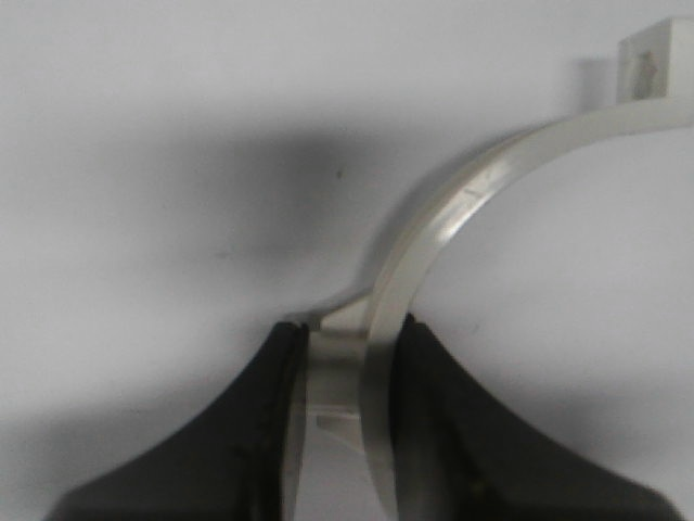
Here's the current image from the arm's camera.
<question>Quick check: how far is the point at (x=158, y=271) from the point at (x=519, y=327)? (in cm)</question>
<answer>9.4 centimeters</answer>
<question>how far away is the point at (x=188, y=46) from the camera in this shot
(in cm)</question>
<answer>12.6 centimeters</answer>
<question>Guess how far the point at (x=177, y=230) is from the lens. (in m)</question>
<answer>0.127 meters</answer>
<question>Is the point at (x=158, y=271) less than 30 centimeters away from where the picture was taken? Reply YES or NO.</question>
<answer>YES</answer>
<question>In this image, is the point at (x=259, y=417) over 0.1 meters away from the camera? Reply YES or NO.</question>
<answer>NO</answer>
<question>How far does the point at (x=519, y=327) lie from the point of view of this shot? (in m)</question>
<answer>0.144 meters</answer>
